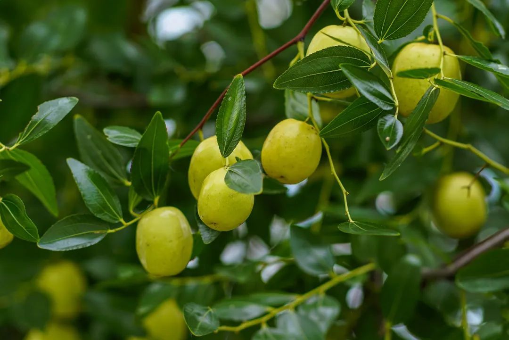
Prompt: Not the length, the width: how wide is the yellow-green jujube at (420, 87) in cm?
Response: ~3.1 centimetres

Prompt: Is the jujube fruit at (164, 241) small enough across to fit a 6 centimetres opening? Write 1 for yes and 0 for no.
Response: 1

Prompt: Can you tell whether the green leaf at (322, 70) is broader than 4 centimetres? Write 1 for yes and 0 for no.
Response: 0

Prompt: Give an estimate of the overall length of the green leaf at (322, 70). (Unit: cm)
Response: ~4.2 centimetres

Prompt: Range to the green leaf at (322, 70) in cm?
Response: ~37.6 centimetres

